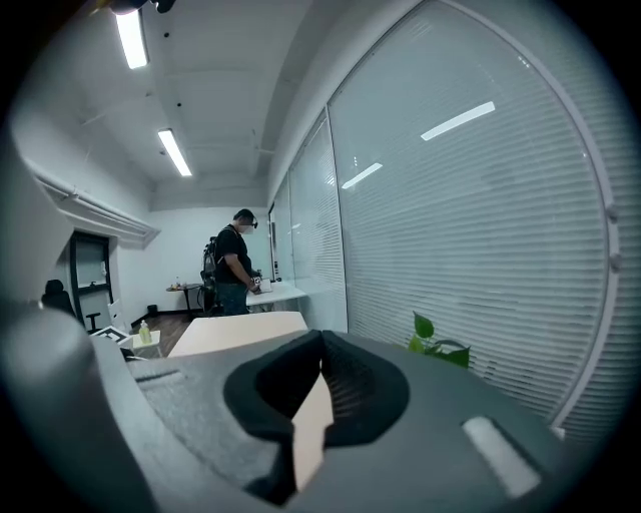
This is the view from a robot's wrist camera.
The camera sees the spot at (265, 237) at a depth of 3.80 meters.
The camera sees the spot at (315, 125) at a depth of 1.16 meters.
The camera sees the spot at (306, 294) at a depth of 1.56 meters.
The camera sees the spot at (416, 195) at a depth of 0.49 meters.
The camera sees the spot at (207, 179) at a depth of 3.18 meters.
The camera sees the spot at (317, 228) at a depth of 1.23 meters.
